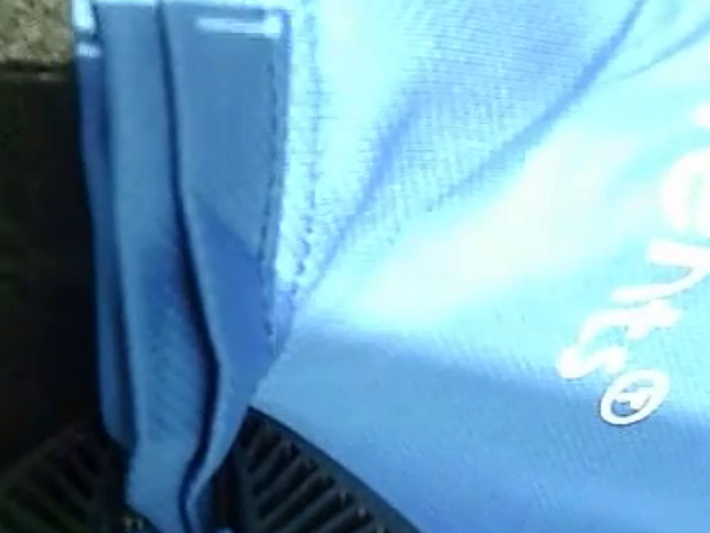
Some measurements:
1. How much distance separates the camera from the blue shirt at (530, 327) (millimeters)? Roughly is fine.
I'd say 135 mm.
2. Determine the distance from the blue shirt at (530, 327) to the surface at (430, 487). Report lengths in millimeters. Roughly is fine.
Estimated: 30 mm.
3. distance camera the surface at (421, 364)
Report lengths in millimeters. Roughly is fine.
131 mm from the camera.
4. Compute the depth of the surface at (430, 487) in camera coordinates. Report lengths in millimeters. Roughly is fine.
Close to 139 mm.
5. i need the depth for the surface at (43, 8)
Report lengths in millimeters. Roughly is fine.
The depth is 130 mm.
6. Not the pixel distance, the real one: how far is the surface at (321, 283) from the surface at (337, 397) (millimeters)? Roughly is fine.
Roughly 18 mm.
